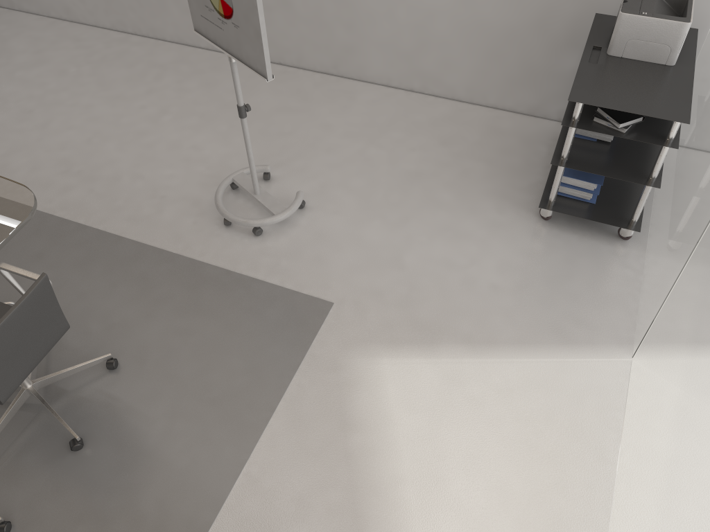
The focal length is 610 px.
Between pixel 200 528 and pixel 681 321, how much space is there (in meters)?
2.07

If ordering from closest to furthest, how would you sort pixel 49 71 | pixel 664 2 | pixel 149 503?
1. pixel 149 503
2. pixel 664 2
3. pixel 49 71

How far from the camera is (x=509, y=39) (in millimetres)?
4094

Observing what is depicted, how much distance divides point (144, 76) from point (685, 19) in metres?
3.80

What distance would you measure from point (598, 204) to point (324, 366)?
6.15 feet

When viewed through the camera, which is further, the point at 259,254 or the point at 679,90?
the point at 259,254

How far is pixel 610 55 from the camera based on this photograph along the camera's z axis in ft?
10.9

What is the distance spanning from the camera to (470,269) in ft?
11.3

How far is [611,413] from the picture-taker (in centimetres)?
285

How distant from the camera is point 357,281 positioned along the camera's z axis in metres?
3.41

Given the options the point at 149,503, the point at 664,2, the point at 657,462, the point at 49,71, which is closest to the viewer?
the point at 657,462

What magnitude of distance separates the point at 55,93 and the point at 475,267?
353 centimetres

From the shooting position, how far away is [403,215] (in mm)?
3759

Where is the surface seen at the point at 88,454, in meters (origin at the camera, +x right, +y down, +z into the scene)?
(-1.20, 0.85, 2.76)

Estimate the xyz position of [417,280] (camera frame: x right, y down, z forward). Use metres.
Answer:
(0.35, 0.08, 3.41)

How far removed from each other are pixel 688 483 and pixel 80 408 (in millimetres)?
2534

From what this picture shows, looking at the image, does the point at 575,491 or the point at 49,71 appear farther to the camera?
the point at 49,71

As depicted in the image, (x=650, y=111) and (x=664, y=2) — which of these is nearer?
(x=650, y=111)

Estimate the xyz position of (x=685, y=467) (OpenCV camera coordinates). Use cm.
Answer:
(97, 59, 181)

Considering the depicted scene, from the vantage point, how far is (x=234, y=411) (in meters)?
2.89

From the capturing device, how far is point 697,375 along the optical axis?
6.38ft

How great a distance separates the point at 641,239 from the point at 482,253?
3.09 ft

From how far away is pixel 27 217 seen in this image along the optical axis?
276 centimetres
